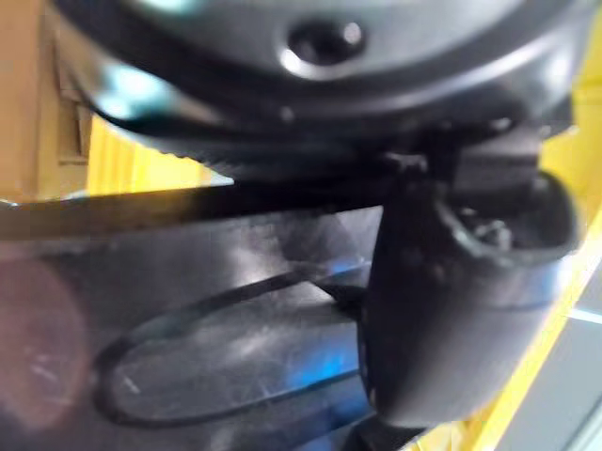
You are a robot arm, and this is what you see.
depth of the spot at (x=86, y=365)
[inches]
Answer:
2.4
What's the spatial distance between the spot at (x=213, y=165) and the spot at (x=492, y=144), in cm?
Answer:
5.5
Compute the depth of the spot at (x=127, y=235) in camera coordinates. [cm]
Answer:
5.3
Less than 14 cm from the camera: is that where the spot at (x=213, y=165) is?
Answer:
yes
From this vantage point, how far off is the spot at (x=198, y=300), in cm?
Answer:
6.5
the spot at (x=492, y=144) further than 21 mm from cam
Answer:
yes
